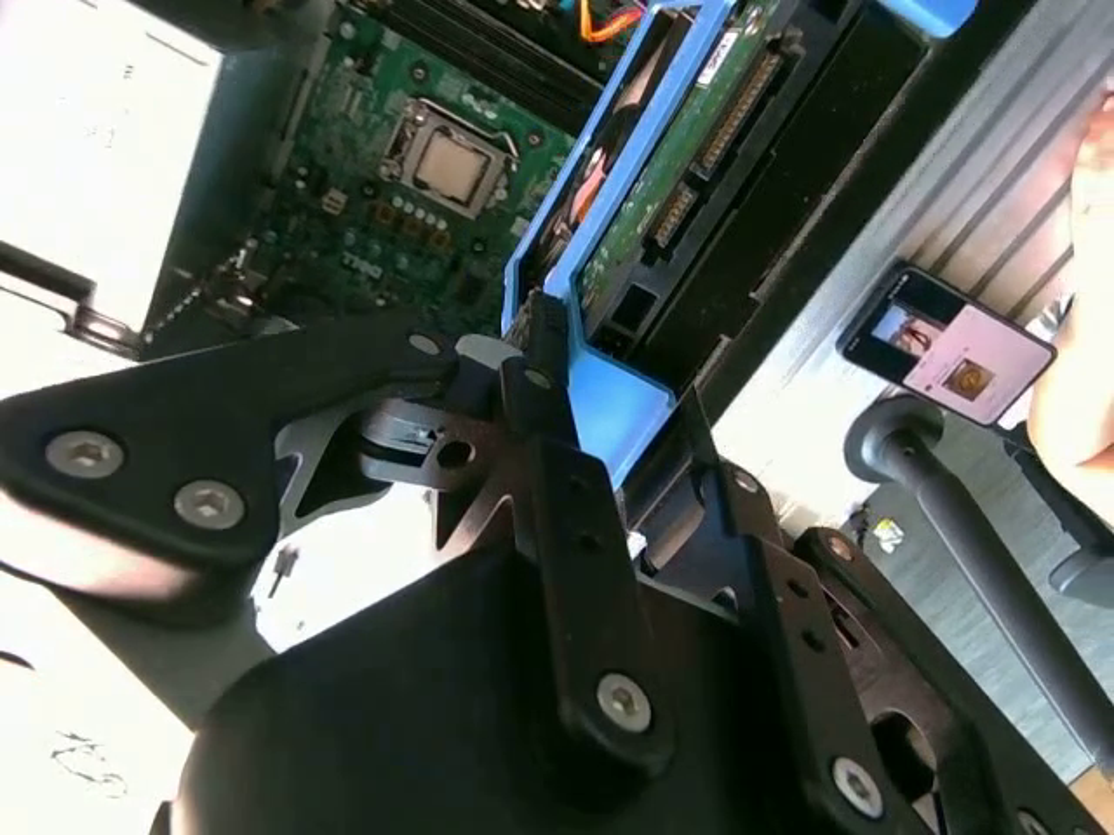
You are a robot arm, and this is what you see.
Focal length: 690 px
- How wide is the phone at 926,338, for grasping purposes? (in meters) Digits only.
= 0.077
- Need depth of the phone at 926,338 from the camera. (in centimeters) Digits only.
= 50.1
